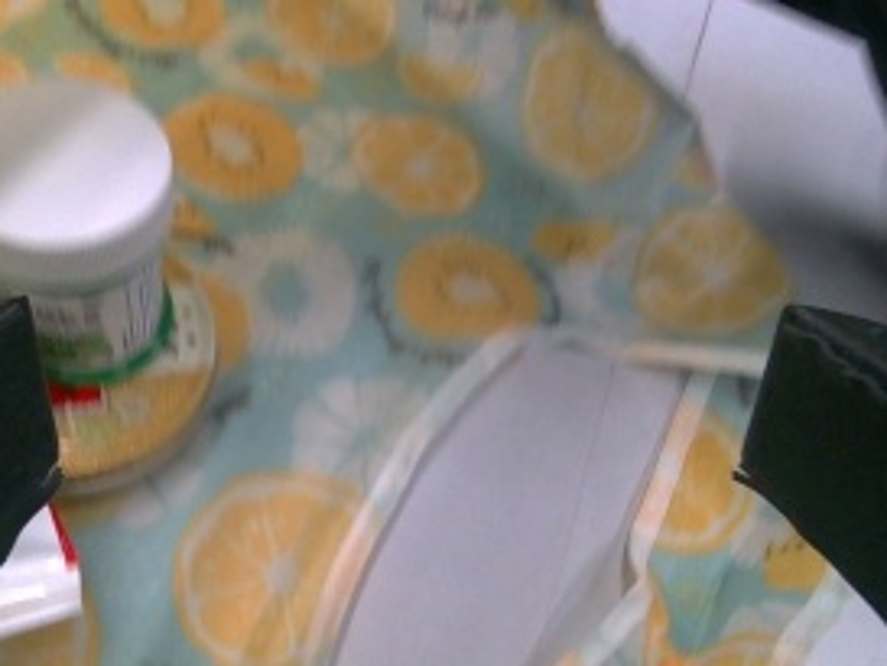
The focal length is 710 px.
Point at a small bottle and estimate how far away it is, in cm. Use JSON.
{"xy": [56, 160], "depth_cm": 12.9}
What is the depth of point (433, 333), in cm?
21.9
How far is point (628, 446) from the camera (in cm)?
21.5
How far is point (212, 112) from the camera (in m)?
0.245
